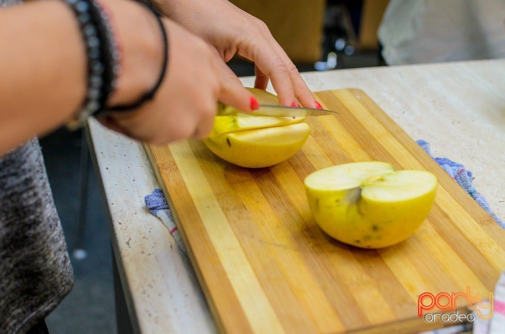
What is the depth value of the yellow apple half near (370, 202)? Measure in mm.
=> 459 millimetres.
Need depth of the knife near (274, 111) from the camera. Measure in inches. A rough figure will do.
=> 20 inches.
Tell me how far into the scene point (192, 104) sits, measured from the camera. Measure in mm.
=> 408 millimetres.
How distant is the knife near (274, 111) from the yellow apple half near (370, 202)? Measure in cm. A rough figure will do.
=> 10 centimetres.
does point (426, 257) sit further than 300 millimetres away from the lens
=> Yes.
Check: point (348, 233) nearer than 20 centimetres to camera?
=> No.
